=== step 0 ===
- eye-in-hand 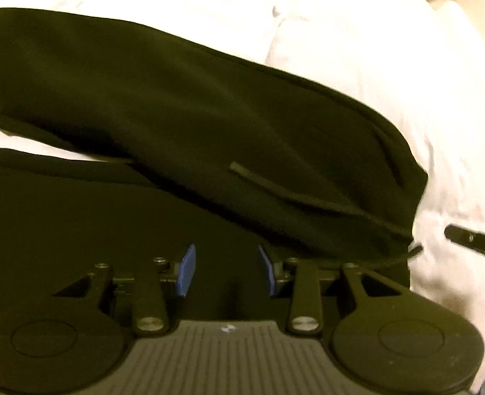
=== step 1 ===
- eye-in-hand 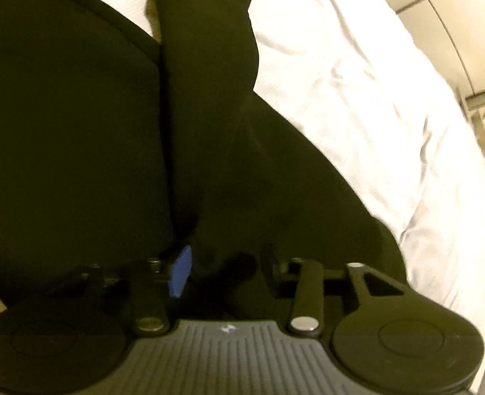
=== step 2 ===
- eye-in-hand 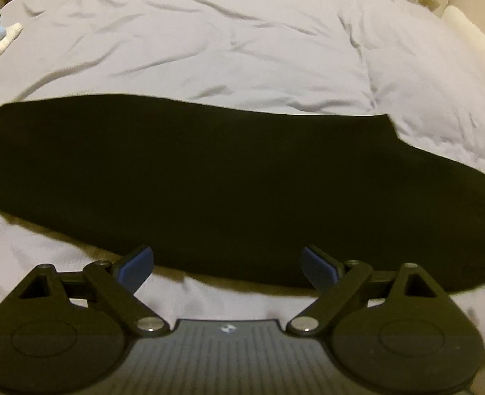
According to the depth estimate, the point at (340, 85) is 41.2 centimetres from the camera.
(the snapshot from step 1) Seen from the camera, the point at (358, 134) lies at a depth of 28.4 centimetres.
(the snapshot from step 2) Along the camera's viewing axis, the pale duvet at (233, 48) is 40.5 centimetres out.
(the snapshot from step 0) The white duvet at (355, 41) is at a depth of 29.6 centimetres.
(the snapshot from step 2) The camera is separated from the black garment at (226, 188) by 23.5 centimetres.
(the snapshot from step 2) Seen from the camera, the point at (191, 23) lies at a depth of 42.4 centimetres.
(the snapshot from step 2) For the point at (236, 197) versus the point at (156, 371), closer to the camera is the point at (156, 371).
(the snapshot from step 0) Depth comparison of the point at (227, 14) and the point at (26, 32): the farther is the point at (227, 14).
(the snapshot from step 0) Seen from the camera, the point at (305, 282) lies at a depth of 8.4 centimetres.
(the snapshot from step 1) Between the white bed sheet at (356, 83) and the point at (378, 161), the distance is 10.8 centimetres.
